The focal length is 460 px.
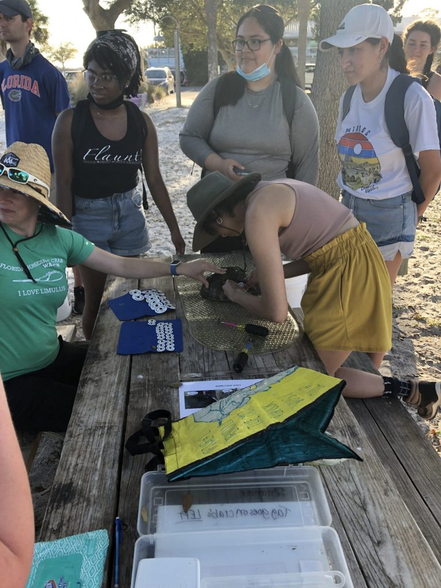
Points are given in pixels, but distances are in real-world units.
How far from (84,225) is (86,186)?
226 mm

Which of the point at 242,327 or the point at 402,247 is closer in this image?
the point at 242,327

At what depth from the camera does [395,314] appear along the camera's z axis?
3838mm

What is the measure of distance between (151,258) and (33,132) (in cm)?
184

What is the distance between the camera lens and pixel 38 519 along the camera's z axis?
191 centimetres

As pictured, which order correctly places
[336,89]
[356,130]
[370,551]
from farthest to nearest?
[336,89] → [356,130] → [370,551]

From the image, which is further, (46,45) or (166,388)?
(46,45)

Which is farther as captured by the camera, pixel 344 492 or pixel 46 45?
pixel 46 45

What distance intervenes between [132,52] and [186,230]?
3.00 m

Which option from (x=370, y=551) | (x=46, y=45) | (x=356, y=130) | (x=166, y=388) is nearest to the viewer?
(x=370, y=551)

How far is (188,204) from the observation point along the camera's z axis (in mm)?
2150

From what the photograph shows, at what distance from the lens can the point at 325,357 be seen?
206cm

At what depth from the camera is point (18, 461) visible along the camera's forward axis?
27.2 inches

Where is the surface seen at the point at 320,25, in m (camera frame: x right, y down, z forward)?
(1.06, -2.85, 4.88)

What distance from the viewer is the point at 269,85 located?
8.59 feet

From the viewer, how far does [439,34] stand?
11.6ft

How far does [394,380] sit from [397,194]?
39.9 inches

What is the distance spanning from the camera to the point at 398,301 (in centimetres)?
403

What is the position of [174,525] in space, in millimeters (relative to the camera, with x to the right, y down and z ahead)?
(-99, 495, 986)

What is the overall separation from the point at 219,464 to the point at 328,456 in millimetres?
257

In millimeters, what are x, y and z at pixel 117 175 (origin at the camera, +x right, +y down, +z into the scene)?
(-589, -678, 2631)

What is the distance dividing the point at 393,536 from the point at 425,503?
1.99 ft

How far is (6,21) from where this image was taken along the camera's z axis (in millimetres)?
3443
